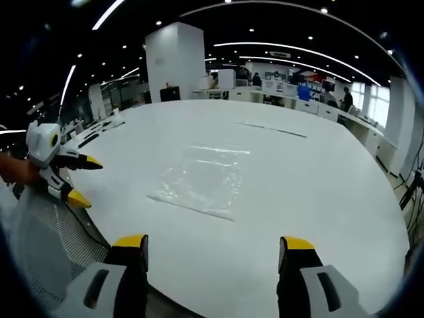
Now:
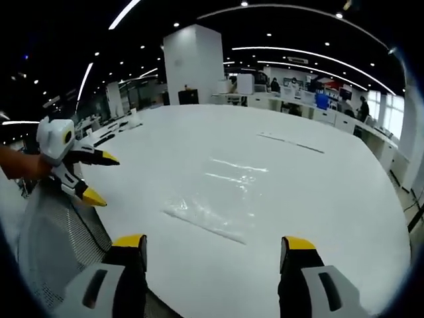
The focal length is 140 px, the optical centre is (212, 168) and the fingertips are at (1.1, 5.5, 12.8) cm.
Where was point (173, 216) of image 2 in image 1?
[158, 201]
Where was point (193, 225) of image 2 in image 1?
[179, 207]
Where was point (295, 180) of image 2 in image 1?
[279, 162]
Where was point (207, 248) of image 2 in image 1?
[194, 228]
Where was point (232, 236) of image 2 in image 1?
[219, 214]
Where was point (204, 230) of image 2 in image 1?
[190, 211]
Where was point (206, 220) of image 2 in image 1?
[192, 201]
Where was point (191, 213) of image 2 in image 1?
[176, 196]
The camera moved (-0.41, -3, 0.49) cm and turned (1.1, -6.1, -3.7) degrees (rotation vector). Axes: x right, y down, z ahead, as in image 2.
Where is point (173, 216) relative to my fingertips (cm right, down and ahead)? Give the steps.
Match in image 1: (158, 201)
Lens distortion: too large to triangulate
Depth ≈ 23.8 cm
Right of the camera ≈ -7.3 cm
Down from the camera ≈ 8.8 cm
Offset = (right, down, depth) − fingertips = (-7.3, 8.8, 23.8) − (1.1, 5.5, 12.8) = (-8.4, 3.3, 11.0) cm
Would closing now pinch that exact spot? no
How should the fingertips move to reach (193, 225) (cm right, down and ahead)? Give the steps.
Match in image 1: (179, 207)
Lens distortion: too large to triangulate
Depth ≈ 22.4 cm
Right of the camera ≈ -3.3 cm
Down from the camera ≈ 9.7 cm
Offset = (right, down, depth) − fingertips = (-3.3, 9.7, 22.4) − (1.1, 5.5, 12.8) = (-4.4, 4.2, 9.6) cm
Would closing now pinch that exact spot? no
